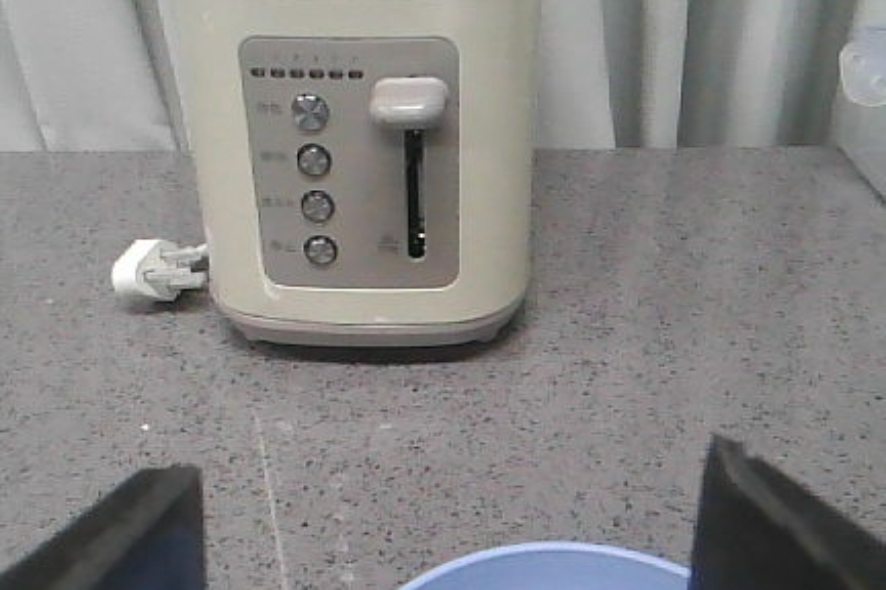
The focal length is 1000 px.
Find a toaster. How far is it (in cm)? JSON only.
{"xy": [353, 1], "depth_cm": 36.8}
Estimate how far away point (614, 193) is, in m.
0.610
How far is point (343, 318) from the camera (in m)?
0.441
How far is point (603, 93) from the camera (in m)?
0.657
